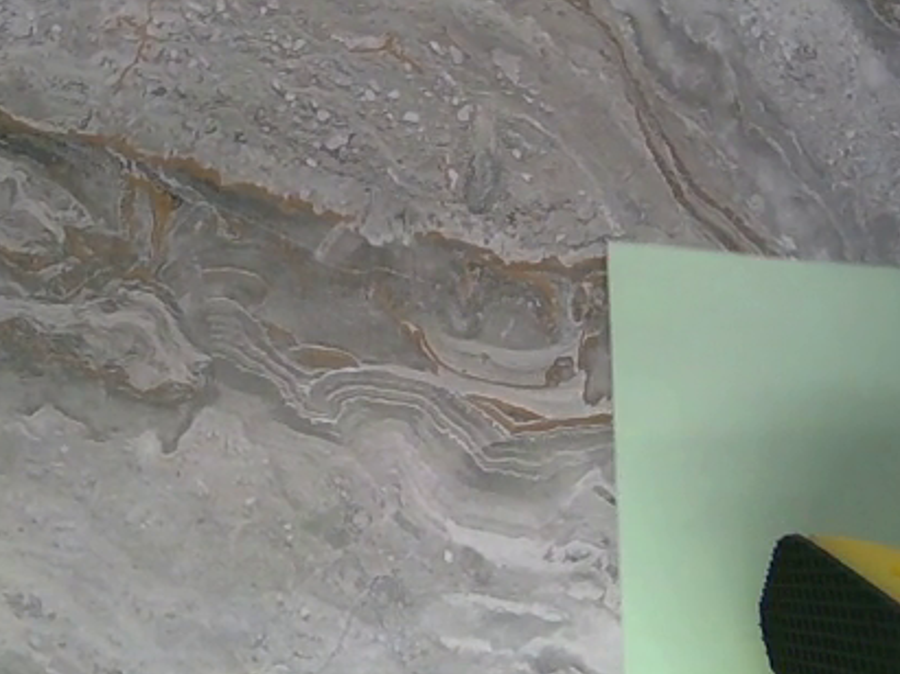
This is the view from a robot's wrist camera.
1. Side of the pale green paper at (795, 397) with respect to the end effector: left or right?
right
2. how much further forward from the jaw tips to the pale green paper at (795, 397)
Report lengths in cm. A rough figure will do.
It's 14 centimeters.
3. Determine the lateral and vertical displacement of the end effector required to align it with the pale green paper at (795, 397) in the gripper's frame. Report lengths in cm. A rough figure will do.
You'd move 13 centimeters right and 7 centimeters down.
